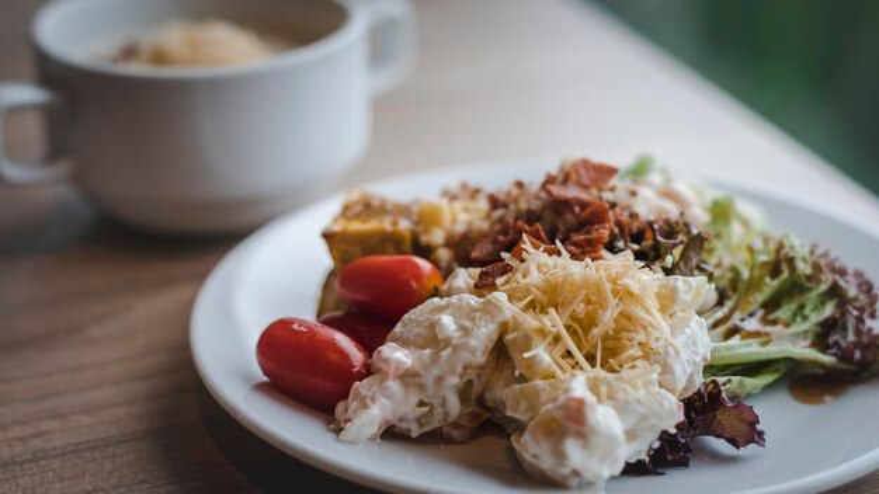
I'm about to grab the cherry tomato located at 311,361. How wide is it?
Answer: approximately 2.3 centimetres
what depth is the cherry tomato located at 311,361 at
Answer: approximately 49.6 centimetres
what is distance between the cherry tomato located at 311,361 and the shredded cheese located at 583,313
Answer: approximately 8.2 centimetres
